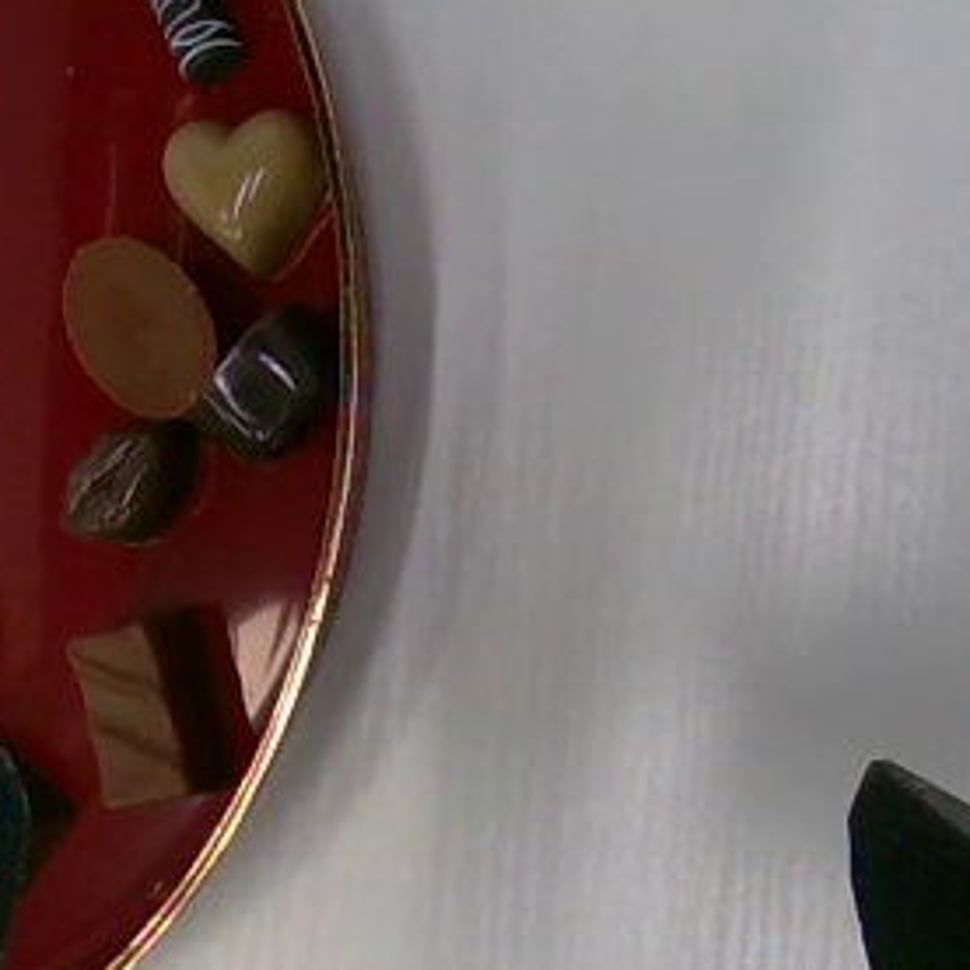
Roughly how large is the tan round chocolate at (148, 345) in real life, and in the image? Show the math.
Real size ≈ 3.4 cm
Opposite edges: (98, 244), (181, 410)
Size in pixels = √((181 - 98)² + (410 - 244)²) = 186 px
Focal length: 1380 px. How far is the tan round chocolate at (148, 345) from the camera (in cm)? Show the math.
Depth = focal length × real size / size in pixels = 1380 × 3.4 / 186 = 25.2 cm
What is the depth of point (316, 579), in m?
0.224
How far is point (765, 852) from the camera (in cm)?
22.9
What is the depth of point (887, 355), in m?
0.215
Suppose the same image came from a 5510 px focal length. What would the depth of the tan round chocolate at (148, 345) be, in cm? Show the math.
Depth = focal length × real size / size in pixels = 5510 × 3.4 / 186 = 100.7 cm
